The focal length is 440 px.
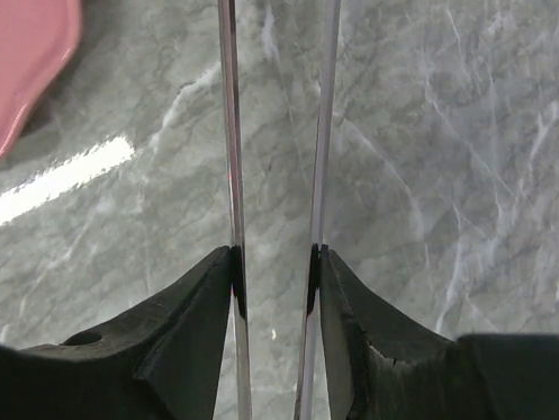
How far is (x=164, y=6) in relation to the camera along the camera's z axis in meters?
0.180

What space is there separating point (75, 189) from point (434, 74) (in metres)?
0.163

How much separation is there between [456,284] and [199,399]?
148mm

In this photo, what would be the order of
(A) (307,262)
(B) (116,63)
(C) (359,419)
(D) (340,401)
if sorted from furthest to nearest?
(A) (307,262)
(B) (116,63)
(D) (340,401)
(C) (359,419)

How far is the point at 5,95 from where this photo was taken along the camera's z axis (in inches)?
6.85

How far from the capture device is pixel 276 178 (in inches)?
7.67

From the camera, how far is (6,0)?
0.168 m

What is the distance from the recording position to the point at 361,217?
200 millimetres

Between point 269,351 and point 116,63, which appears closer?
point 116,63

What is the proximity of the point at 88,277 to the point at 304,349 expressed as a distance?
10.4 cm

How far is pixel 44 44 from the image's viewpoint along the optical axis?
6.71 inches

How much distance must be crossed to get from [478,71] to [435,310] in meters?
0.111

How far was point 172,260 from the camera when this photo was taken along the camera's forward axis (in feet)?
0.653

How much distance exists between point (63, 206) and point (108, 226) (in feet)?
0.068

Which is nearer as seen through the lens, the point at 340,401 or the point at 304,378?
the point at 340,401

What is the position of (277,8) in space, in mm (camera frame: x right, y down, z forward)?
(-1, -84, 182)

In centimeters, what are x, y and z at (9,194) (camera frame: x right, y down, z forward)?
(-11.5, -0.7, 19.0)

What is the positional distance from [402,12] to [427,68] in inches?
1.01

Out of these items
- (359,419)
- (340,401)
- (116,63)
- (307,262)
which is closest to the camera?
(359,419)

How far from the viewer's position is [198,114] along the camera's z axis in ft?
0.617

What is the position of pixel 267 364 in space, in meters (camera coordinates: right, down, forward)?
(-0.006, 0.073, 0.210)

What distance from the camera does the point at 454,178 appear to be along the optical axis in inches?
7.85
